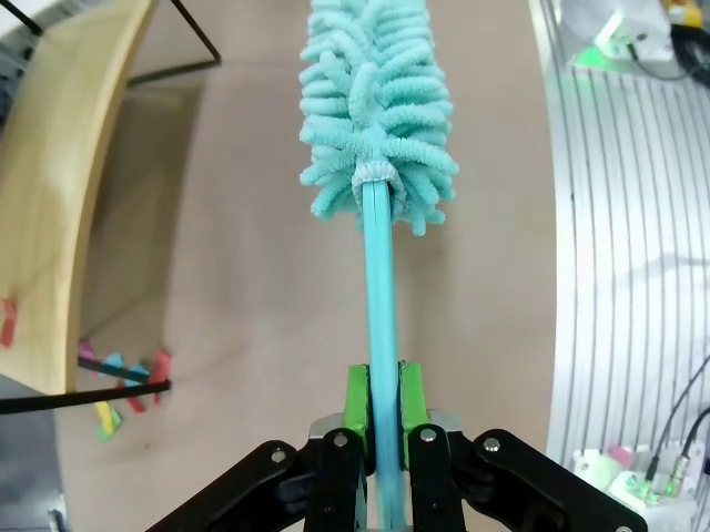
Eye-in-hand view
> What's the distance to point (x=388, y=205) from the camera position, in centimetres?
13.7 cm
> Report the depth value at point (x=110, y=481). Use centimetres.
39.6 cm
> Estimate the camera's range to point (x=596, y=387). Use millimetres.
465 mm
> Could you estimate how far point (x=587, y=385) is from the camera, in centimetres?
46.8 cm
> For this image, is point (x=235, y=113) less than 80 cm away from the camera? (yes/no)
yes
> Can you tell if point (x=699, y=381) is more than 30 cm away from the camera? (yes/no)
yes
